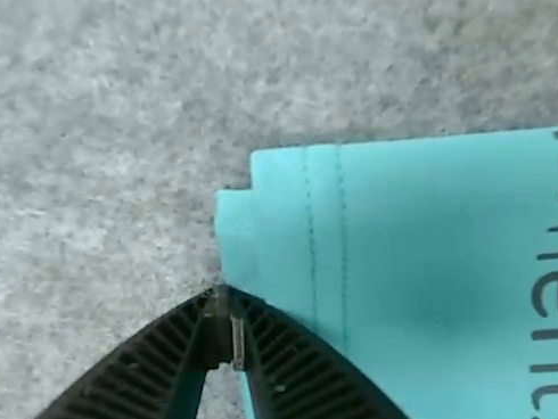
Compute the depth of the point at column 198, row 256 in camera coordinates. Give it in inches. Approximately 4.5 in.
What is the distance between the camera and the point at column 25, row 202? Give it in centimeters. Roughly 11.1 cm from the viewpoint.
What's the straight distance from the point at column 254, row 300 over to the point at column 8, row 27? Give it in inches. Somewhere around 2.9 in.
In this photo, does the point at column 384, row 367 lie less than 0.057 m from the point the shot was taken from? No
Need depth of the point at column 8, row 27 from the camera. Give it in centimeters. Looks like 10.0 cm.
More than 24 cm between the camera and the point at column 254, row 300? No
